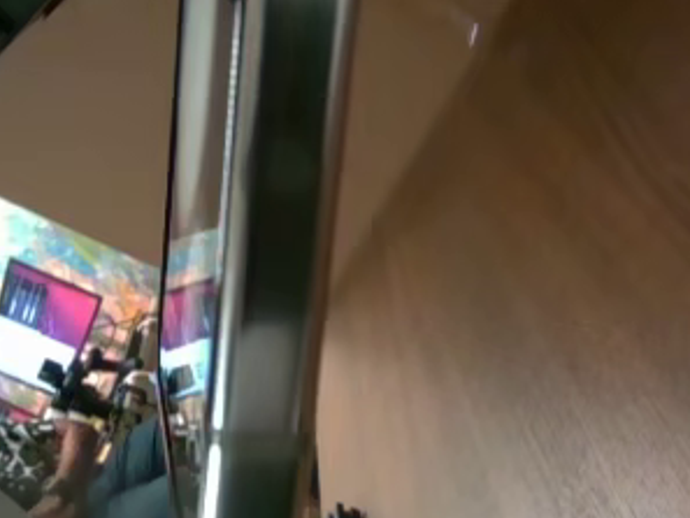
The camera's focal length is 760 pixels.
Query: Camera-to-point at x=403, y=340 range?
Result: Close to 26.1 inches.
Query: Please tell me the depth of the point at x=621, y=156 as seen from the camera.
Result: I'd estimate 19.6 inches.
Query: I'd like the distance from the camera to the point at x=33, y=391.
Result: About 85.7 inches.
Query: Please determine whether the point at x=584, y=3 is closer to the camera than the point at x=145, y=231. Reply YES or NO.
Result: YES
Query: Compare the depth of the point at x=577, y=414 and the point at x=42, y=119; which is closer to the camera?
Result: The point at x=577, y=414 is closer to the camera.
